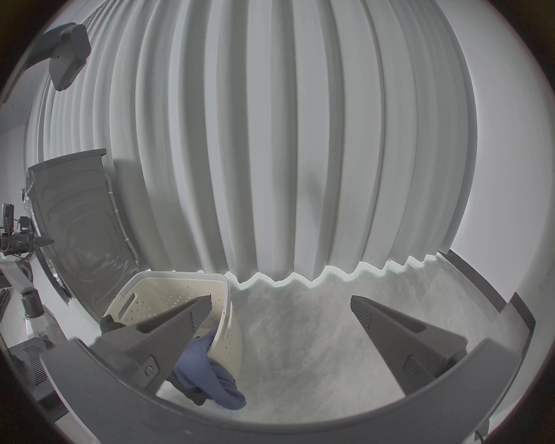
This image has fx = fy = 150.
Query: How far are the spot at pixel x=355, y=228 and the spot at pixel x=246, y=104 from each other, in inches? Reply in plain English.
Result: In the real scene, the spot at pixel x=355, y=228 and the spot at pixel x=246, y=104 are separated by 30.6 inches, point to point.
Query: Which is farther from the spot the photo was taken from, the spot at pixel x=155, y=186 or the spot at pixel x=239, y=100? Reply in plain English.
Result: Of the spot at pixel x=155, y=186 and the spot at pixel x=239, y=100, the camera is farther from the spot at pixel x=155, y=186.
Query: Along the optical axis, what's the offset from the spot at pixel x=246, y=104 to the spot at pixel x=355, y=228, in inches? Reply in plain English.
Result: The spot at pixel x=355, y=228 sits deeper in the scene than the spot at pixel x=246, y=104, by 7.8 inches.
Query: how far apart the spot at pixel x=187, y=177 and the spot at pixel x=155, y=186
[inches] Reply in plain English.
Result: The straight-line distance between the spot at pixel x=187, y=177 and the spot at pixel x=155, y=186 is 8.4 inches.
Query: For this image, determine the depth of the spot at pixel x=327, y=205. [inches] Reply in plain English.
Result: In this image, the depth of the spot at pixel x=327, y=205 is roughly 25.7 inches.
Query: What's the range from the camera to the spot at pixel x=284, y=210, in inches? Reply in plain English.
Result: The distance from the camera to the spot at pixel x=284, y=210 is 26.7 inches.
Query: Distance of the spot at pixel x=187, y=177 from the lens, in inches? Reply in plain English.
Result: The spot at pixel x=187, y=177 sits 22.6 inches from the camera.
